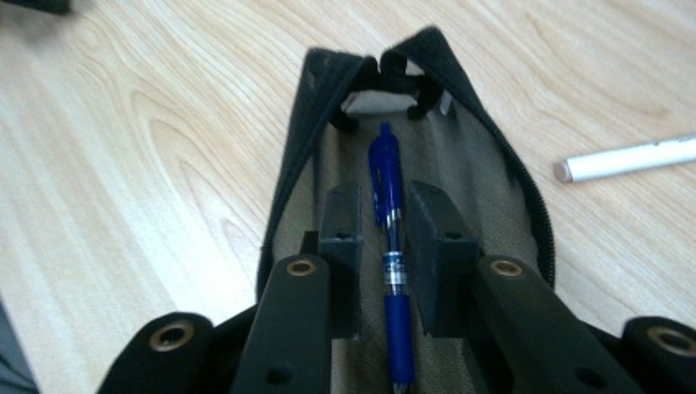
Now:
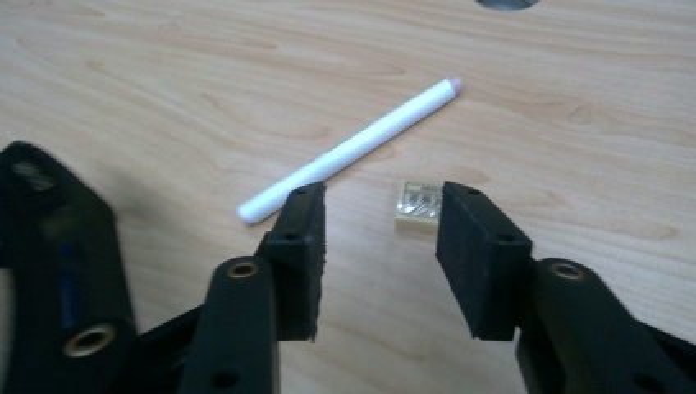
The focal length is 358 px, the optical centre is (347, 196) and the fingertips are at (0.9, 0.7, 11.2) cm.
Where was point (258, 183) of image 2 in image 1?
[575, 139]
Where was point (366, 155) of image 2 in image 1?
out of view
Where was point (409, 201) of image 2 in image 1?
out of view
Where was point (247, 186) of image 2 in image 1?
[561, 137]
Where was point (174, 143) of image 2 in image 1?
[490, 59]
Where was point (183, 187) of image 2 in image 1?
[494, 111]
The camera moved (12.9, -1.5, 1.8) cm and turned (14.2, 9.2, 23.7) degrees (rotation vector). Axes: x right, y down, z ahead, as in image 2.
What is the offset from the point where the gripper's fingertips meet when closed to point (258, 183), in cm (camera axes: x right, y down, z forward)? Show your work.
Match in image 1: (575, 139)
Lens distortion: small
Without the rotation = (575, 139) rotated by (-14.2, -9.2, -23.7) degrees = (477, 160)
Parallax in x = 477 − 258 = 219 px
Pixels from centre = 477 − 347 = 130 px
Depth = (focal length × move right − pixels from centre × move ahead) / parallax = (358 × 12.9 − 130 × 1.8) / 219 = (4618.2 − 234) / 219 = 4384.2 / 219 = 20.0 cm
Right of the camera = (x − centre x) × depth / focal length = (258 − 347) × 20.0 / 358 = -5.0 cm
Down from the camera = (y − centre y) × depth / focal length = (183 − 196) × 20.0 / 358 = -0.7 cm
Offset = (right, down, depth) − fingertips = (-5.0, -0.7, 20.0) − (0.9, 0.7, 11.2) = (-5.9, -1.4, 8.8) cm
Between the fingers? no
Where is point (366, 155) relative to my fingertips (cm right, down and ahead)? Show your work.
Match in image 1: out of view, so can't triangulate
Depth ≈ 20.1 cm
Right of the camera = (x − centre x) × depth / focal length = (366 − 347) × 20.1 / 358 = 1.1 cm
Down from the camera = (y − centre y) × depth / focal length = (155 − 196) × 20.1 / 358 = -2.3 cm
Offset = (right, down, depth) − fingertips = (1.1, -2.3, 20.1) − (0.9, 0.7, 11.2) = (0.2, -3.0, 8.9) cm
Between the fingers? no
